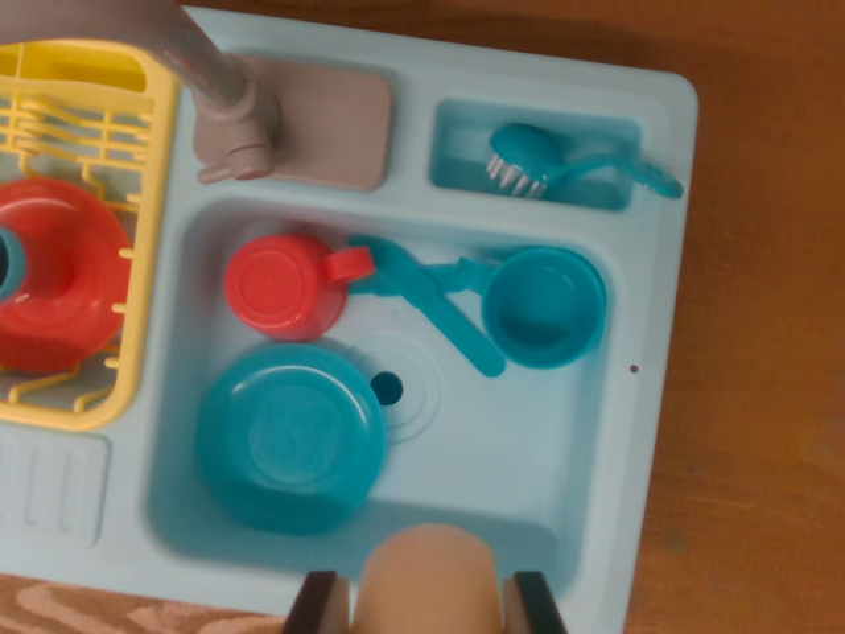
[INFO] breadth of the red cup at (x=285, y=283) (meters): 0.06
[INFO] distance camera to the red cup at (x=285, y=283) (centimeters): 38
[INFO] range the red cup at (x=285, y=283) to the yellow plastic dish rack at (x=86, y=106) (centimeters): 13
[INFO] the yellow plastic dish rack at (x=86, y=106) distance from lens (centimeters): 39
